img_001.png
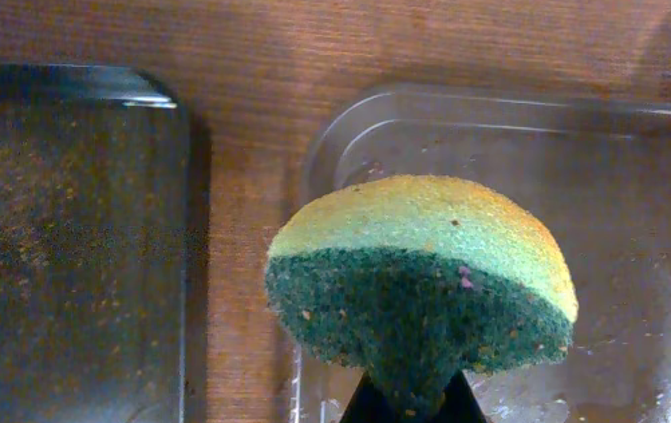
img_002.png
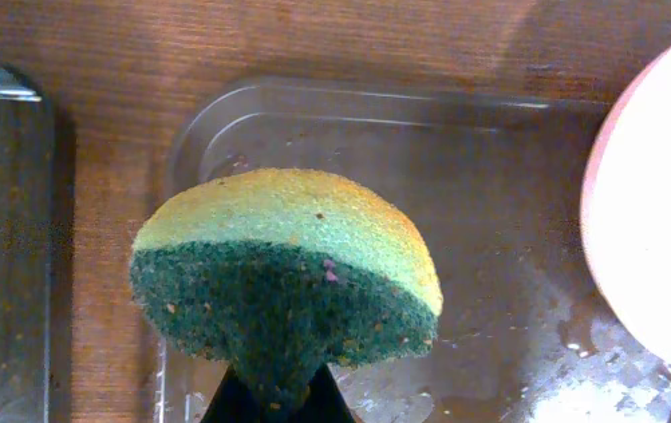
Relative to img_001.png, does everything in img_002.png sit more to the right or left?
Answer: Left.
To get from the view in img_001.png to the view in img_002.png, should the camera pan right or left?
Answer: Right.
